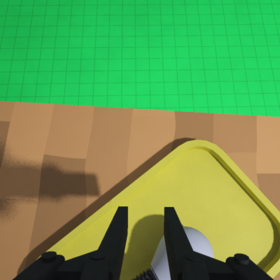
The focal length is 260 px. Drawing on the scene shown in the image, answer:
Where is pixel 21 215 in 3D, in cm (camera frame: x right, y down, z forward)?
(-9.3, 5.9, 21.0)

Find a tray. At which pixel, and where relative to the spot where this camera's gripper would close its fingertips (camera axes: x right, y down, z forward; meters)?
(198,205), offset (0.043, 0.008, 0.065)

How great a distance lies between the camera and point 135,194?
21.1 cm

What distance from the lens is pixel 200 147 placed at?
0.711 ft

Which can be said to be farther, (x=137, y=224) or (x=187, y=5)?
(x=187, y=5)

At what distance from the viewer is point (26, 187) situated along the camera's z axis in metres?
0.217

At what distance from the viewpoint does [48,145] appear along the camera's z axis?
0.228m

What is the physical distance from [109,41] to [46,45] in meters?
0.061

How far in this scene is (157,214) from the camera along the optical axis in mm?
206

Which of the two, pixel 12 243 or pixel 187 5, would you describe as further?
pixel 187 5

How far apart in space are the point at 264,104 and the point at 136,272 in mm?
180

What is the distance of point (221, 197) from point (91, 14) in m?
0.218

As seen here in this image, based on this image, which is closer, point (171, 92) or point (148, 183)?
point (148, 183)

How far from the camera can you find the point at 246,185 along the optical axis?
20.3cm

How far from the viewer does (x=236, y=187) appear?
0.693 feet

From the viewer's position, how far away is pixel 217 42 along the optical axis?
0.259 metres

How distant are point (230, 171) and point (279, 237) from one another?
0.201 ft

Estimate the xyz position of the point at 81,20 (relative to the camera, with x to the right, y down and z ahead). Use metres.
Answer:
(-0.060, -0.122, 0.270)
